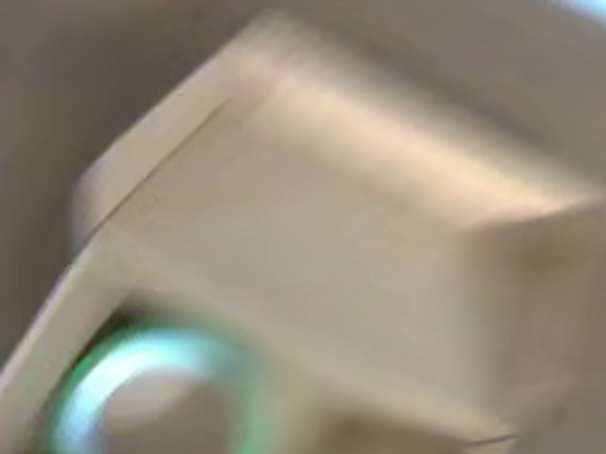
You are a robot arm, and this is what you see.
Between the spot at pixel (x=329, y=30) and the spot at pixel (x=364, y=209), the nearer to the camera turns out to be the spot at pixel (x=364, y=209).
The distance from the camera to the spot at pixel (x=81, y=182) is 50.7 cm.
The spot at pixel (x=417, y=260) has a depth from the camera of 43.5 cm.
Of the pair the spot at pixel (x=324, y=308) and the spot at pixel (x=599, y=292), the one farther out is the spot at pixel (x=599, y=292).
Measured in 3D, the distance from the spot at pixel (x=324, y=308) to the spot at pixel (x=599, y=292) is 18.8 cm.
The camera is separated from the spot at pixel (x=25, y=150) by 51.3 cm.
